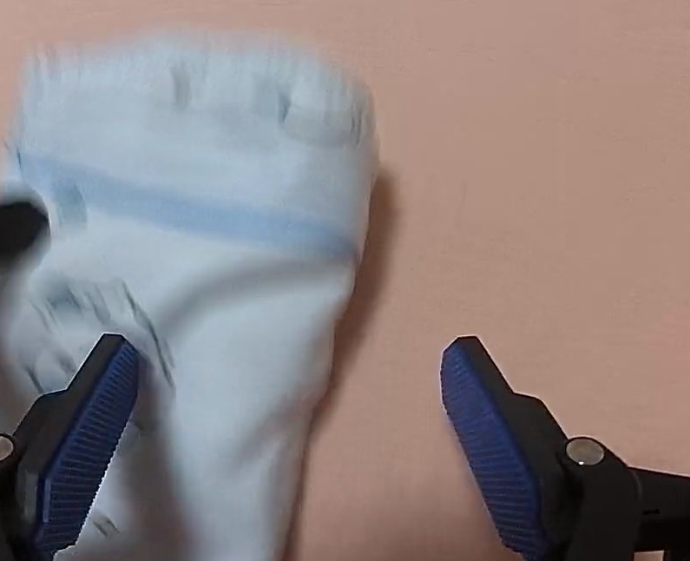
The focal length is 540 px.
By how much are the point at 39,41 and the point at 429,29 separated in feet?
0.453

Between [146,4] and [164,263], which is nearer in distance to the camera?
[164,263]

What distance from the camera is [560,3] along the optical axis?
5.81 inches

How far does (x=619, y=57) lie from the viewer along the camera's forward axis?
0.139 meters

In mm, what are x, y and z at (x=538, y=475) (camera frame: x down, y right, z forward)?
(30, 29, 73)

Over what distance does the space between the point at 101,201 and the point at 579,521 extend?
11.9 cm

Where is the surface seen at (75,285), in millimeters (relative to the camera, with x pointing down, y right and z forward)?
(2, -63, 116)

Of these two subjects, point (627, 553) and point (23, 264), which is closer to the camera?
point (627, 553)

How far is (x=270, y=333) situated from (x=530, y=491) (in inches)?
2.38

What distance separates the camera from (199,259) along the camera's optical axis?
112mm

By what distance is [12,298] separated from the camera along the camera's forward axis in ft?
0.384

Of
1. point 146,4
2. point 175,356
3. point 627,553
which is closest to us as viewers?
point 627,553

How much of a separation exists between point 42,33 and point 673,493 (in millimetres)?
225

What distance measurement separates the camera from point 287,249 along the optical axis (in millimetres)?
111

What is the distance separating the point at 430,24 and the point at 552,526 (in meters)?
0.135

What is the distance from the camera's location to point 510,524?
0.252ft

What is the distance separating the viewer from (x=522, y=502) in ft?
0.241

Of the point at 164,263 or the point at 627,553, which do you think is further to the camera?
the point at 164,263

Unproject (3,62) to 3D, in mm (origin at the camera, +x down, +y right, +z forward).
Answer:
(-78, -125, 155)

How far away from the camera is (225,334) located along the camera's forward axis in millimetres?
109

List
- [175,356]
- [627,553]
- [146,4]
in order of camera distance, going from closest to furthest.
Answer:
[627,553] < [175,356] < [146,4]

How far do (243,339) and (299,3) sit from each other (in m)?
0.108

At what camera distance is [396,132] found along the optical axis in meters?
0.132
